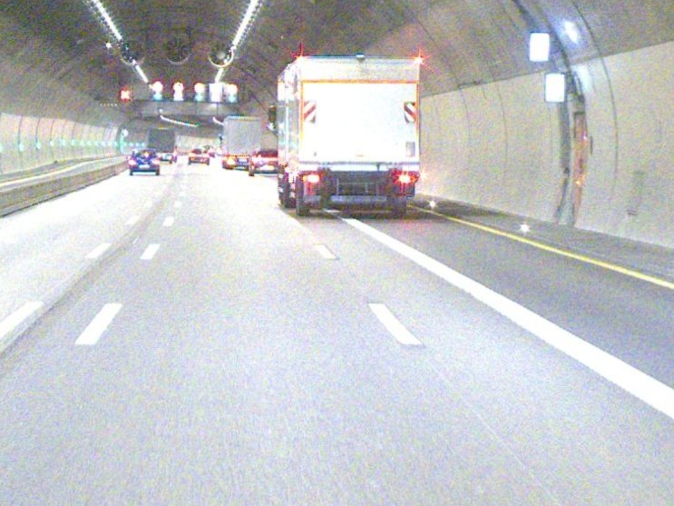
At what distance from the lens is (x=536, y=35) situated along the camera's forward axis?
64.9 m

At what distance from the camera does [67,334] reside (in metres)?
24.8

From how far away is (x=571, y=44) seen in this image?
190 ft

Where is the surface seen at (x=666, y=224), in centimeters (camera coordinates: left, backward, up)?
(-518, -4902, 45)

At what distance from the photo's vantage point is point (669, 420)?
58.7ft

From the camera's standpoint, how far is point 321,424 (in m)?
17.0

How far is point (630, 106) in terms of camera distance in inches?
2148

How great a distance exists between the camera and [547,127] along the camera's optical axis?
69987 millimetres

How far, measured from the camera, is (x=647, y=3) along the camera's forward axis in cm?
4739

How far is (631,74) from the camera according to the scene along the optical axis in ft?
175
